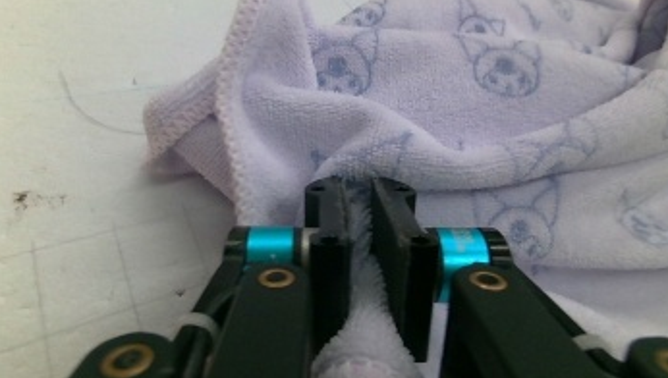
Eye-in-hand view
Input: Give me the depth of the point at x=82, y=222. Tell me briefly.
Output: 11.1 centimeters.
Input: From this vantage point, how far off is the point at x=20, y=203? Tell me briefly.
Output: Roughly 10.9 centimeters from the viewpoint.
Input: So how far away from us is the point at x=58, y=141 in this picture? Tell me briefly.
Output: Somewhere near 12.5 centimeters.
Input: Which of the point at x=29, y=176 or the point at x=120, y=371 is the shorter distance from the camera? Tell me briefly.
Output: The point at x=120, y=371 is nearer the lens.
